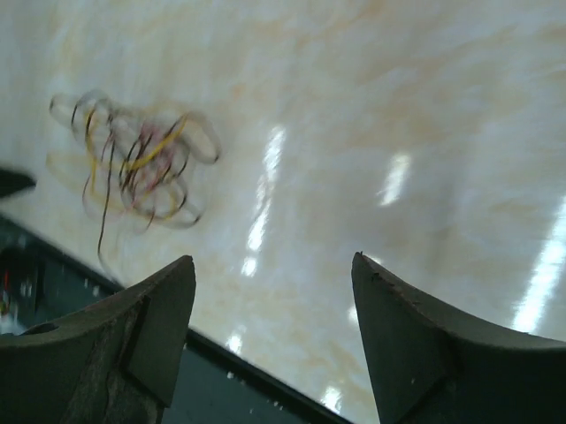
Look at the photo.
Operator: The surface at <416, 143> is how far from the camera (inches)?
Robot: 8.2
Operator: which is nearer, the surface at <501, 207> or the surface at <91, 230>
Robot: surface at <501, 207>
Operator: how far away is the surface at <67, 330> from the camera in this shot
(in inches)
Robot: 2.8
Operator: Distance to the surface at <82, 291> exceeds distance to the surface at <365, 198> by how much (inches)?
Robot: 6.2
